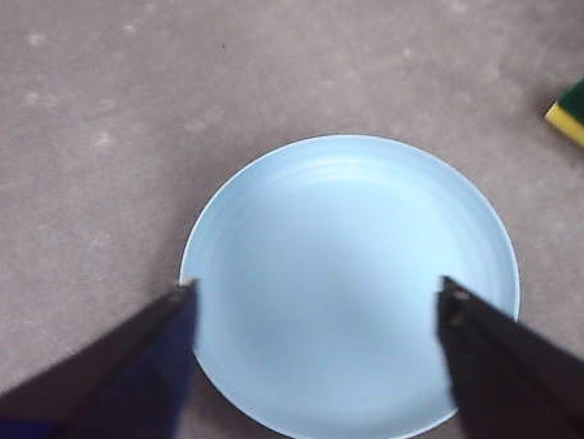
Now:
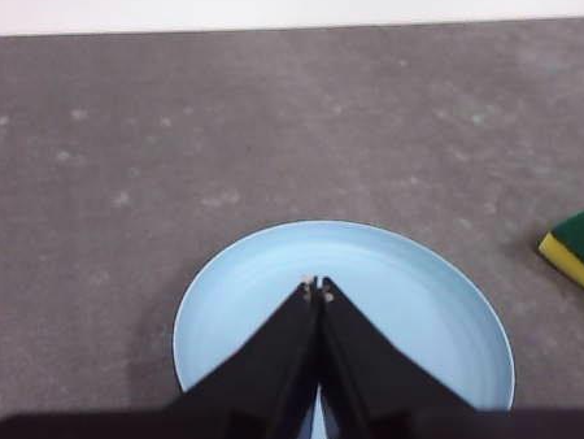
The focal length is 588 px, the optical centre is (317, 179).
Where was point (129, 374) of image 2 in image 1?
hidden
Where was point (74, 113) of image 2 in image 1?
[31, 38]
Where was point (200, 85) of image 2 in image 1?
out of view
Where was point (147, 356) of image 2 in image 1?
hidden
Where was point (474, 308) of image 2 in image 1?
[477, 209]
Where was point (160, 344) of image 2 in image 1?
hidden
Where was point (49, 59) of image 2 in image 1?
out of view
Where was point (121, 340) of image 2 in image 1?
[136, 303]
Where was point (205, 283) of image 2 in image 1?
[203, 235]
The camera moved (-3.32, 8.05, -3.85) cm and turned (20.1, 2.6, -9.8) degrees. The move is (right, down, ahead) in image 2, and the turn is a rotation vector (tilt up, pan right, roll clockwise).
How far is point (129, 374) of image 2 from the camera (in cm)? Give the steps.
Match in image 1: hidden, so can't triangulate
Depth ≈ 34.0 cm
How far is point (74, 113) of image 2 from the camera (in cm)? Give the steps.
Match in image 1: (31, 38)
Lens distortion: small
With the camera's turn undone = (31, 38) rotated by (-20.1, -2.6, 9.8) degrees = (19, 197)
Parallax in y = 197 - 113 = 84 px
Pixels from centre = 197 - 179 = 18 px
Depth = (focal length · move down - pixels from centre · move ahead) / parallax = (588 · 8.05 - 18 · (-3.85)) / 84 = (4733.4 - (-69.3)) / 84 = 4802.7 / 84 = 57.2 cm
